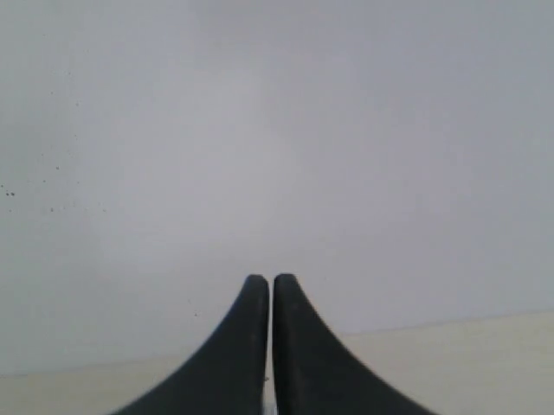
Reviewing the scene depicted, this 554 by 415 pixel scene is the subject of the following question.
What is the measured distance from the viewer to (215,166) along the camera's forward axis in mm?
662

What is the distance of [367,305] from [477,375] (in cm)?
18.5

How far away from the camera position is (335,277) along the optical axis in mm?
675

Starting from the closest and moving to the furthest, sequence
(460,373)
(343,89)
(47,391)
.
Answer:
1. (460,373)
2. (343,89)
3. (47,391)

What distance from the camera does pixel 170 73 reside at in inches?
25.20

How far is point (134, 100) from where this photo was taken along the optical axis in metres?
0.655

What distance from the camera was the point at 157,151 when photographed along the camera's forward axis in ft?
2.192

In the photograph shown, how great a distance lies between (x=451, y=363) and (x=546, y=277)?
0.212 metres

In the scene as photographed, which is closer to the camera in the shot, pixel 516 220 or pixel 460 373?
pixel 460 373

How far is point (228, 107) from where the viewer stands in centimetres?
64.1

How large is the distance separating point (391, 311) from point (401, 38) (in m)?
0.410

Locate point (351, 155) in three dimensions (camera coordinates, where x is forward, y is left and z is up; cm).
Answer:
(63.6, -11.2, 5.2)

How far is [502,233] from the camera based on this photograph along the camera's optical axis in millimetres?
634

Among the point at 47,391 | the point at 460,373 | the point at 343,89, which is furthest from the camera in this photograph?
the point at 47,391

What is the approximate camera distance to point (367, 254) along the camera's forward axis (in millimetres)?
662

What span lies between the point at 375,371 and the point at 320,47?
454mm

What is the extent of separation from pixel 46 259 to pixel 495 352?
699mm

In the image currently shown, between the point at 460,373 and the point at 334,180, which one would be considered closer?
the point at 460,373

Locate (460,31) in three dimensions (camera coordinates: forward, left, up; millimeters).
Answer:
(585, -250, 215)

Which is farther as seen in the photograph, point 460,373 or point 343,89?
point 343,89

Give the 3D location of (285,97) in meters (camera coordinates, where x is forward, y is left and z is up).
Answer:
(0.628, -0.014, 0.136)

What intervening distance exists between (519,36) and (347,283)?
0.425 m

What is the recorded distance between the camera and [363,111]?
62.0cm
